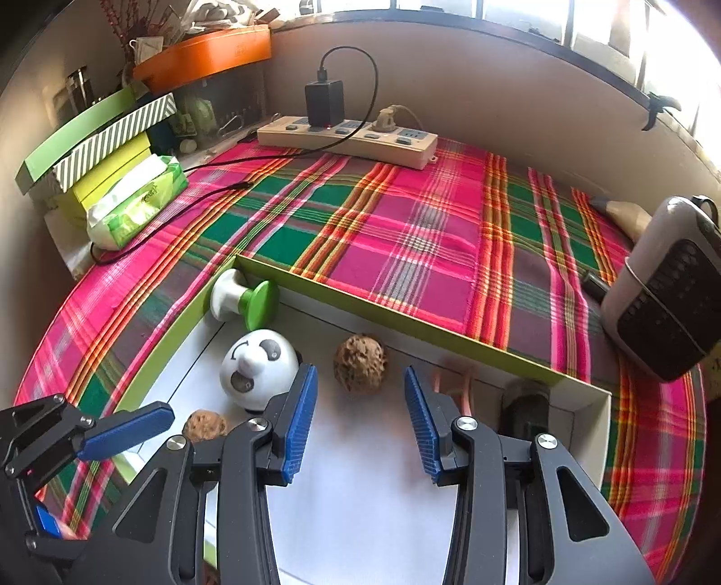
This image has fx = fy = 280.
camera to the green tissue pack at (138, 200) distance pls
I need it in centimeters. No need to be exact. 22
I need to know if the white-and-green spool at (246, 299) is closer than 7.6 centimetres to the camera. no
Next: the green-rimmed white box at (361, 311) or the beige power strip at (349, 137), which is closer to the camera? green-rimmed white box
